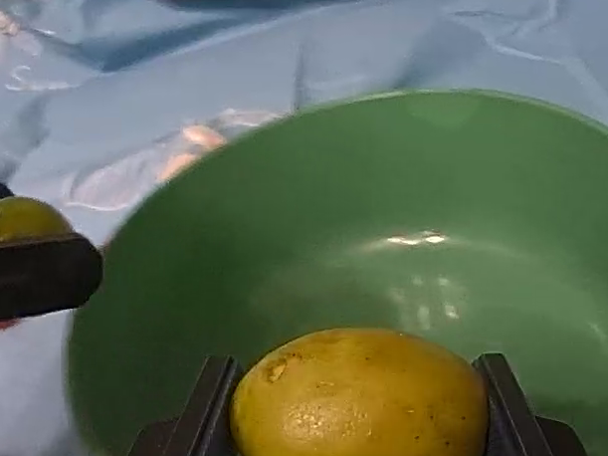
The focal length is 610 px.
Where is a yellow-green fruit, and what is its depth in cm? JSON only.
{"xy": [346, 415], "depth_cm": 9.2}
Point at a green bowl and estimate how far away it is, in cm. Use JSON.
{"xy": [479, 222], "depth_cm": 27.1}
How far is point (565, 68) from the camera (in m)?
0.41
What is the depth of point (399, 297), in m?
0.27
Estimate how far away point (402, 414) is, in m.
0.09
